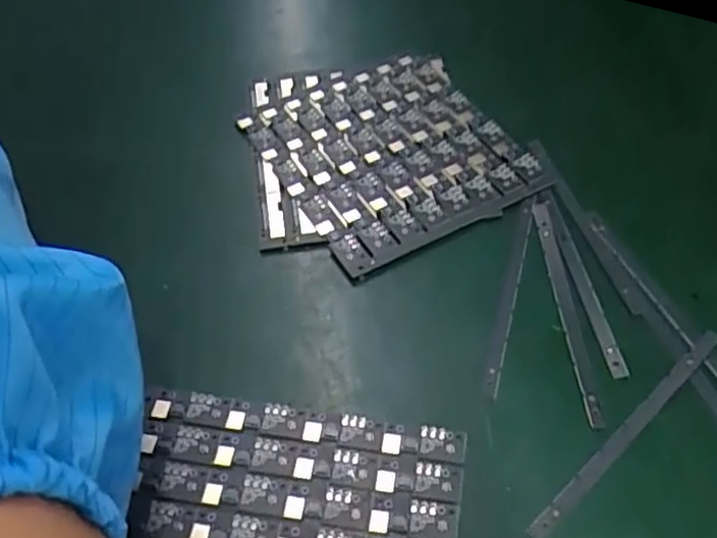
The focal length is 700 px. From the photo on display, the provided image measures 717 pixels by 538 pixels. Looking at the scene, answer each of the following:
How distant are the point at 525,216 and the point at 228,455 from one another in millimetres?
142

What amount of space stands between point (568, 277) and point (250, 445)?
12.6 cm

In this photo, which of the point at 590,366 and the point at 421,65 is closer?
the point at 590,366

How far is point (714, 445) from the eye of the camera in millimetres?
212

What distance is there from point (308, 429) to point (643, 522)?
0.101 meters

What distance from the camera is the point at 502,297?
9.77 inches

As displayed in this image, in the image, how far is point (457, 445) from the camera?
216 millimetres

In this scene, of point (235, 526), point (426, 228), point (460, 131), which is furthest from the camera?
point (460, 131)

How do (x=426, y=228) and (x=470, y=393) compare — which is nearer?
(x=470, y=393)

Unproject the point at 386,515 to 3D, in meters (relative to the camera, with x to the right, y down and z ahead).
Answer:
(0.008, 0.071, 0.203)

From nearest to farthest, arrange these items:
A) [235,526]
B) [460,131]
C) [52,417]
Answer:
[52,417], [235,526], [460,131]

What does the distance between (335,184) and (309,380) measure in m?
0.089

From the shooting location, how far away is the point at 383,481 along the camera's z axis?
0.209 meters

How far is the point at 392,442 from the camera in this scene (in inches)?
8.54

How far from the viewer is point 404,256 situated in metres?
0.263

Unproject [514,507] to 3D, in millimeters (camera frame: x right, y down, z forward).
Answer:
(45, 69, 202)

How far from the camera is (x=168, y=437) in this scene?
0.220m

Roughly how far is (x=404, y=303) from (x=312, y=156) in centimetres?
8.1

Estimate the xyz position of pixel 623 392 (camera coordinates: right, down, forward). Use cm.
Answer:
(8.5, 4.0, 22.4)

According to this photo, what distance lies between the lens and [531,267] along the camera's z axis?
0.838ft

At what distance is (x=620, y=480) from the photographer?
20.6 cm

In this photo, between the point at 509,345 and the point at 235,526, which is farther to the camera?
the point at 509,345

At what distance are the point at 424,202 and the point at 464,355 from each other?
71mm
